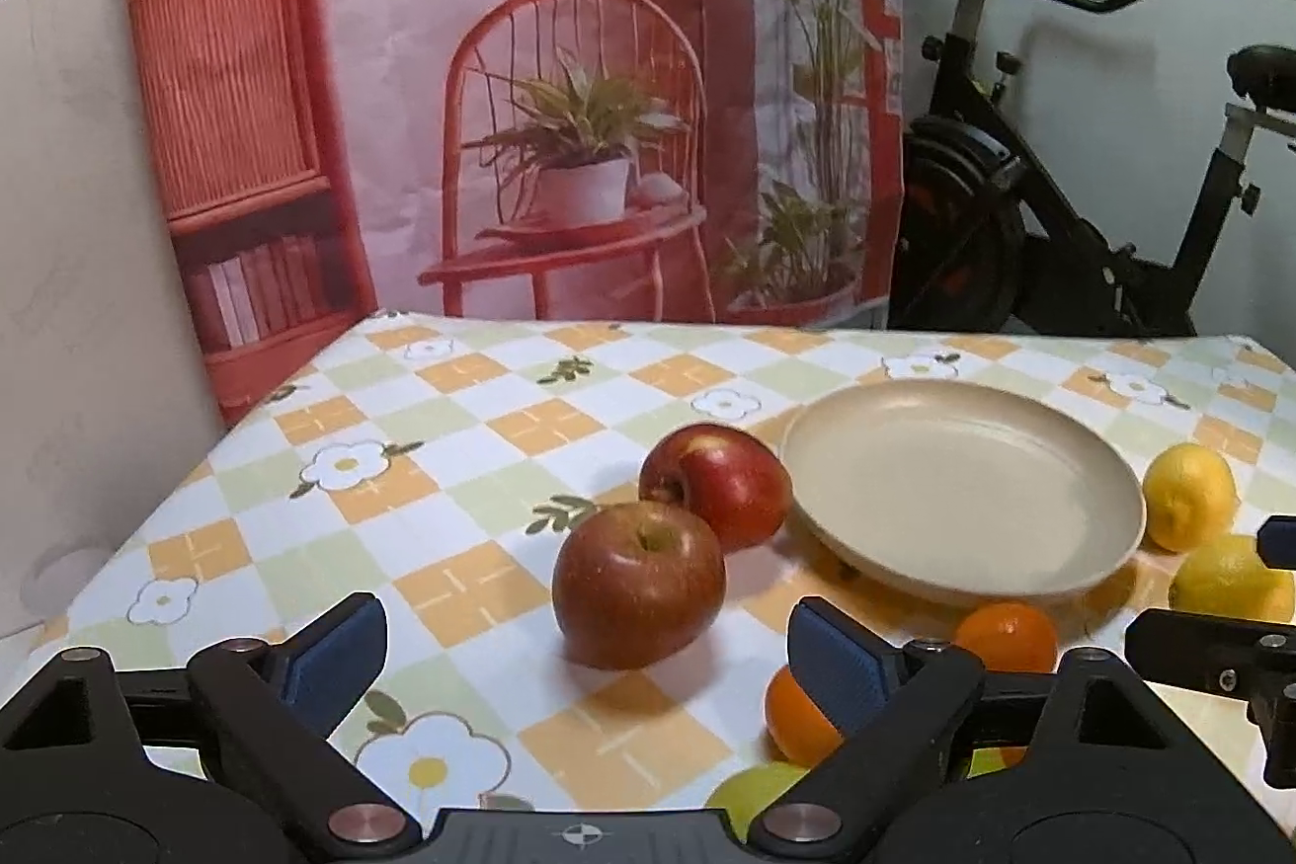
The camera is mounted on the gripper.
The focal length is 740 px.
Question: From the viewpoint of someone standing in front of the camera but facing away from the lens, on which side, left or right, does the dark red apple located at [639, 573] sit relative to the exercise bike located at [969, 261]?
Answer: Left.

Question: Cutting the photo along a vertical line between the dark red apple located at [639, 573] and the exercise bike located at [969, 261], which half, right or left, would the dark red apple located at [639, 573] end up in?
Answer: Left.

